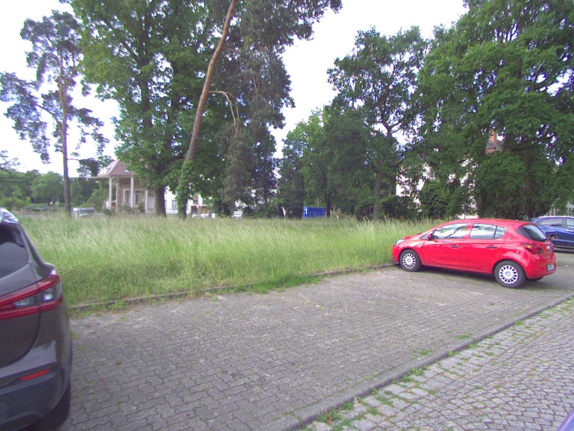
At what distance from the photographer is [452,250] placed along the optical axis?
9.36 meters

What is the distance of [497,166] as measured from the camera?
34081 mm

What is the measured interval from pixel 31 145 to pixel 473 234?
1725 inches

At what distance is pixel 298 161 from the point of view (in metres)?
55.9

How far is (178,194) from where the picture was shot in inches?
1059

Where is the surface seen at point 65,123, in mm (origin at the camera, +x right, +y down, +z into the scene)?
(-22995, -9204, 39277)

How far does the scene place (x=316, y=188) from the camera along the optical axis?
56883mm

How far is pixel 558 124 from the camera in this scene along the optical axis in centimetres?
3113

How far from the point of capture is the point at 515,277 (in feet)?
27.3

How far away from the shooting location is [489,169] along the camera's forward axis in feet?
113

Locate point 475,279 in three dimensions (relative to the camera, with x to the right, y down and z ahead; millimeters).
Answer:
(4536, 1471, 9038)

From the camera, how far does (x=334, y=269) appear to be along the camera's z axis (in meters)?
9.39

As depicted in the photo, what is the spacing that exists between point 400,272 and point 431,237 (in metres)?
1.23

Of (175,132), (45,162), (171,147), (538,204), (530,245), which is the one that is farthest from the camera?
(538,204)

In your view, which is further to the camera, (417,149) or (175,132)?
(417,149)

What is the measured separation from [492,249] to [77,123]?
144ft

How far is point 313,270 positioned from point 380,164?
2508 centimetres

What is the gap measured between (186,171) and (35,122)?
2395 centimetres

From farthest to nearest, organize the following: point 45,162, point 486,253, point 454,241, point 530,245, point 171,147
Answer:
1. point 45,162
2. point 171,147
3. point 454,241
4. point 486,253
5. point 530,245

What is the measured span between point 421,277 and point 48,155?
141ft

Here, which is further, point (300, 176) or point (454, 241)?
point (300, 176)

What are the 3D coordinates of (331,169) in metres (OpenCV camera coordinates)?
(3.95, -3.89, 33.30)

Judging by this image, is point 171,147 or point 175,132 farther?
point 171,147
